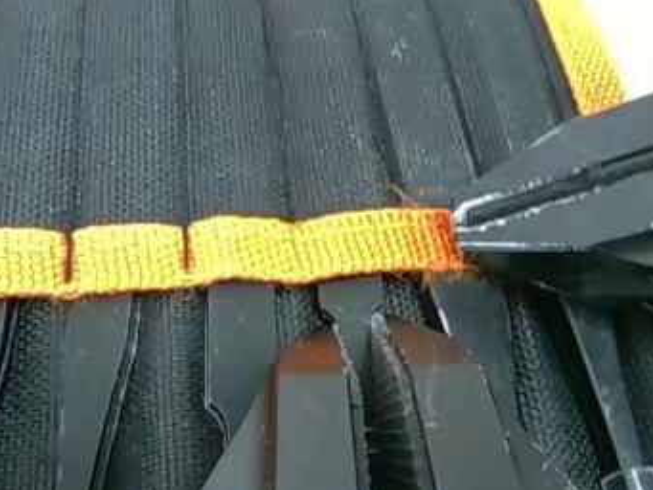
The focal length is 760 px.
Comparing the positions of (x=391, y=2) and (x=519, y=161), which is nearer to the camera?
(x=519, y=161)

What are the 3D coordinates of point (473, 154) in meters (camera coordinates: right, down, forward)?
(0.024, -0.015, 0.127)

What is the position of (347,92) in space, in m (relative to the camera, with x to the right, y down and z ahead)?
(0.003, -0.026, 0.129)

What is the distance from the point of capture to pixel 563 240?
9.8cm

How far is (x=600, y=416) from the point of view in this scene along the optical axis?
10.3cm

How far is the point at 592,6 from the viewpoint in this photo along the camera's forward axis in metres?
0.15

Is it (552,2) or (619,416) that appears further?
(552,2)

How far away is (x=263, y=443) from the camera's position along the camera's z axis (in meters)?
0.07

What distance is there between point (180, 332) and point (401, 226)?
0.121 ft

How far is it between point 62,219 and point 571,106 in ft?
0.30

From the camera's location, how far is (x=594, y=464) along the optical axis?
103 millimetres

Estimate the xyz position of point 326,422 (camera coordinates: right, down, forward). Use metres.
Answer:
(0.000, 0.017, 0.073)

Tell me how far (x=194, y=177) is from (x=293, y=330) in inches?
1.15

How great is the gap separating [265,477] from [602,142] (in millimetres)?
61

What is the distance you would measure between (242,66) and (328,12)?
0.02 metres

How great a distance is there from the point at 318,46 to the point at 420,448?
0.08m

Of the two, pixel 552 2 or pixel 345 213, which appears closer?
pixel 345 213

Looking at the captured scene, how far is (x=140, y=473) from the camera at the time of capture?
9.1 cm

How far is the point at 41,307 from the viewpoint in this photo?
0.10 metres

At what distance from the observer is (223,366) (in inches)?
3.95

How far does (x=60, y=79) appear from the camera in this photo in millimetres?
123
